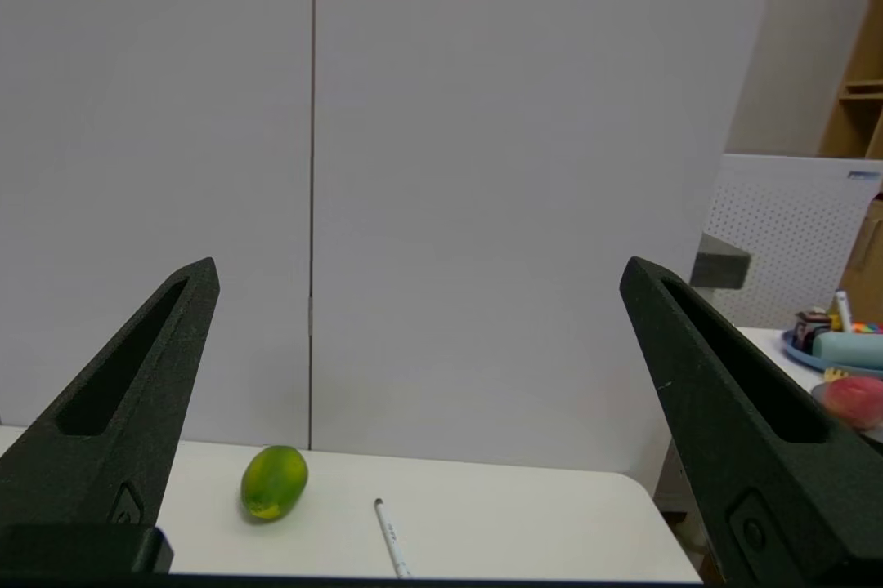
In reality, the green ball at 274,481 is 6.1 cm wide.
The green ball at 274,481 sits 53.4 cm from the camera.
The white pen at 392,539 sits 53.4 cm from the camera.
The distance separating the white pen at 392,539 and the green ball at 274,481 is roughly 13.2 cm.
